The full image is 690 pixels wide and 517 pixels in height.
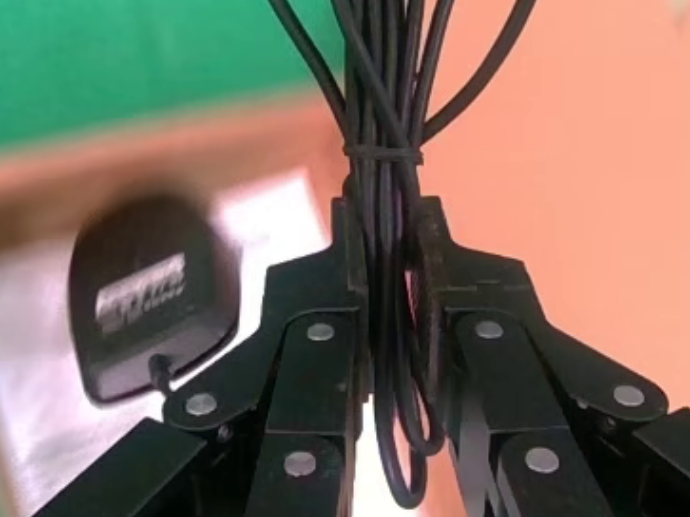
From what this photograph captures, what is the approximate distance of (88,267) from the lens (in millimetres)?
310

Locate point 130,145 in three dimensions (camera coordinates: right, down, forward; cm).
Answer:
(-7.7, -4.1, 29.6)

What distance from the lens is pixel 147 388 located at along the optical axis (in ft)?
1.03

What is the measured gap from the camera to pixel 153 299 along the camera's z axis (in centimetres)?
31.5

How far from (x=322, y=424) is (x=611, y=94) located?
35.1cm

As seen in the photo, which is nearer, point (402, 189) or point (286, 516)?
point (286, 516)

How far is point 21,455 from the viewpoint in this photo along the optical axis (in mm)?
307

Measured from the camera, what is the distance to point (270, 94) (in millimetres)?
390

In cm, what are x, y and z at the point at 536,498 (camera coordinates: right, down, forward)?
(1.9, 2.4, 8.5)

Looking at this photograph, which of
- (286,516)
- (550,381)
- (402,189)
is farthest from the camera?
(402,189)

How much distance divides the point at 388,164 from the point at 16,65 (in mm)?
259

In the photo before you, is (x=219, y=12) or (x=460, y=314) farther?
(x=219, y=12)

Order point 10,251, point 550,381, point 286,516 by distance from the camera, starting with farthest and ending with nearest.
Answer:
point 10,251 > point 550,381 > point 286,516

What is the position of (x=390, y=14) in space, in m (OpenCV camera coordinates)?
(0.007, -0.040, 0.133)

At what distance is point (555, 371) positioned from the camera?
10.8cm

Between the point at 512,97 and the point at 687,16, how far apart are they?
134 mm

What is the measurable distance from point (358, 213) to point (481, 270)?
0.02 meters

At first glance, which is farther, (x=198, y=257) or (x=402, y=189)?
(x=198, y=257)

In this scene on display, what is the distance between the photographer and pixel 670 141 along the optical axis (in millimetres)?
416

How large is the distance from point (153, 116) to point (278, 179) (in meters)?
0.06

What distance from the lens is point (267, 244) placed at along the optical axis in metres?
0.37

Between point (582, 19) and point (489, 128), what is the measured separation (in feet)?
0.29

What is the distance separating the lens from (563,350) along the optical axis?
0.369 ft
